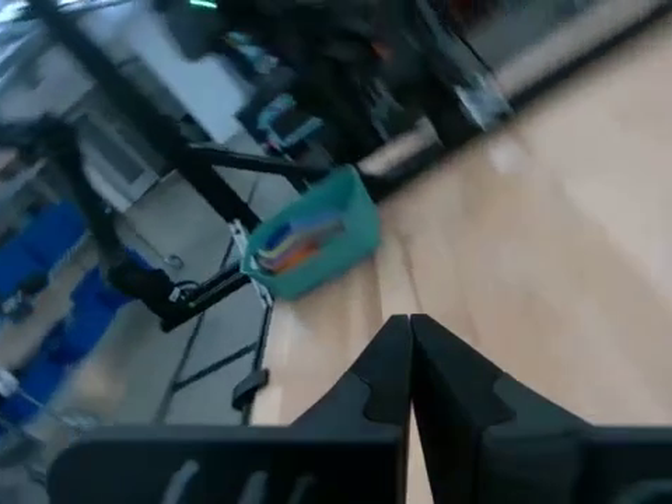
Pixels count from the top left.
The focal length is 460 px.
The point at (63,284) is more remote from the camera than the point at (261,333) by 9.4 feet.
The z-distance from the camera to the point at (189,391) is 8.0 feet.
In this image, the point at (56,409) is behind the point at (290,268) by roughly 7.1 feet.
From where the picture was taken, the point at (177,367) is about 8.9 feet away.
